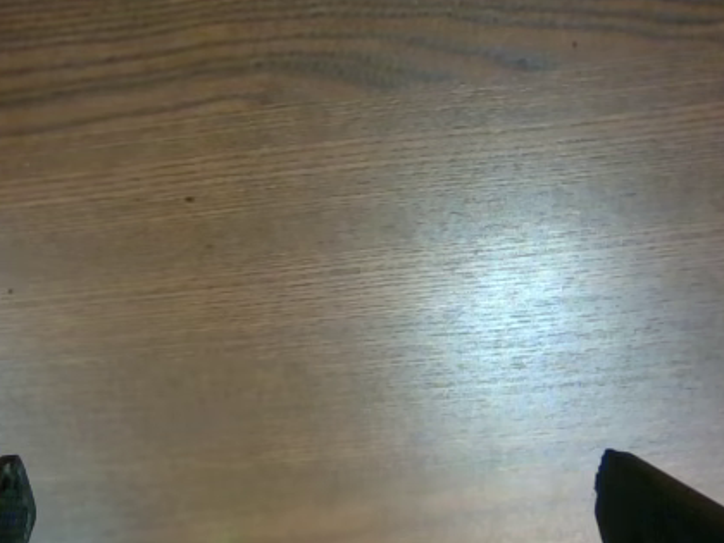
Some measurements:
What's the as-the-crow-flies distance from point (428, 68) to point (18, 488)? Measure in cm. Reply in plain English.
The distance of point (428, 68) from point (18, 488) is about 17.6 cm.
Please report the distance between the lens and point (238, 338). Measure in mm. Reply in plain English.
Point (238, 338) sits 246 mm from the camera.
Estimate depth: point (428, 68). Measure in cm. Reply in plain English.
The distance from the camera to point (428, 68) is 20.1 cm.
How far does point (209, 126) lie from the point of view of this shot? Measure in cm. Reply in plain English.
Along the camera's viewing axis, point (209, 126) is 20.0 cm out.
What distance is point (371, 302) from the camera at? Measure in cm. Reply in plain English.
In camera coordinates, point (371, 302) has a depth of 24.6 cm.
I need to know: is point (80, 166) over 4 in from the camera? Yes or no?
yes
